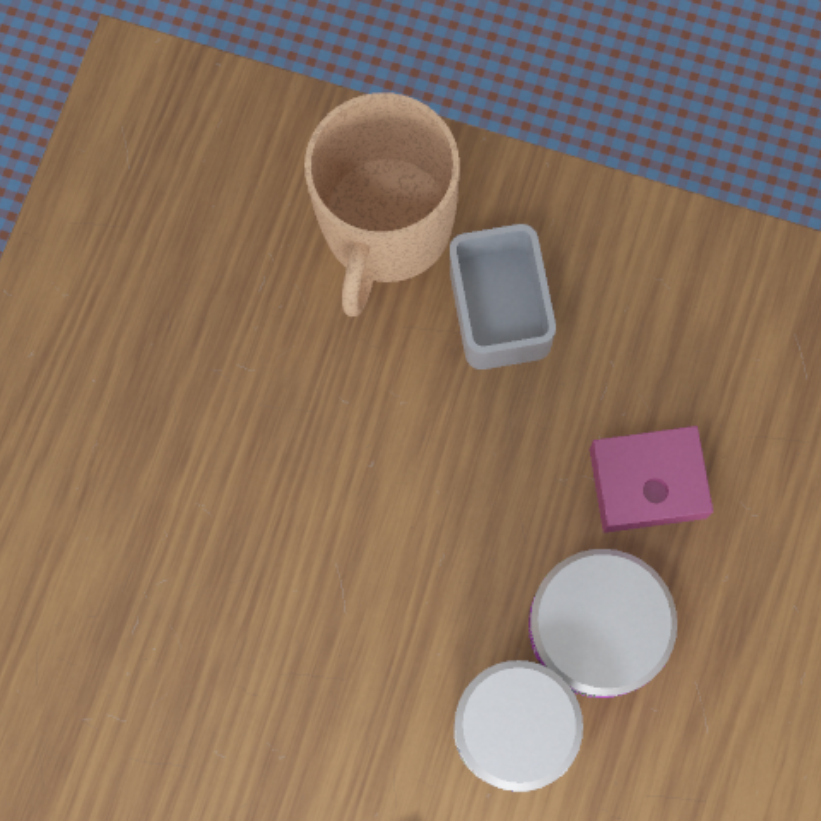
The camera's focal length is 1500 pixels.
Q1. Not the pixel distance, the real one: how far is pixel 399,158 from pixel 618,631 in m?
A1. 0.33

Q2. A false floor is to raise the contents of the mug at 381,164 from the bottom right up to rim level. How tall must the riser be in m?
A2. 0.08

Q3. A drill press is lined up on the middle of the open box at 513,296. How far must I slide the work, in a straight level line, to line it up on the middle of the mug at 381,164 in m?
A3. 0.09

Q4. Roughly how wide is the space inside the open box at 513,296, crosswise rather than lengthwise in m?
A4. 0.05

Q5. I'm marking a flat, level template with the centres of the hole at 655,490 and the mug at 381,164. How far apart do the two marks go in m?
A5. 0.24

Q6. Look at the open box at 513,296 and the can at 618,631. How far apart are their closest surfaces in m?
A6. 0.13

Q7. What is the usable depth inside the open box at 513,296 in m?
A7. 0.03

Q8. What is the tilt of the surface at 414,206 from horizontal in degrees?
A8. 0

